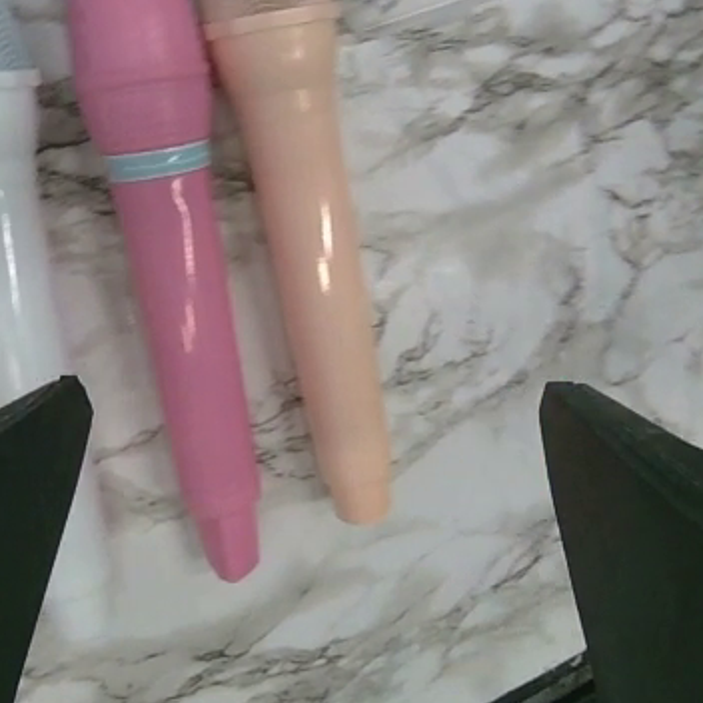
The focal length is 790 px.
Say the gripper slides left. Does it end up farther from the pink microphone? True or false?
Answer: false
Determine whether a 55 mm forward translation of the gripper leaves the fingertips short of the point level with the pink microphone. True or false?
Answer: true
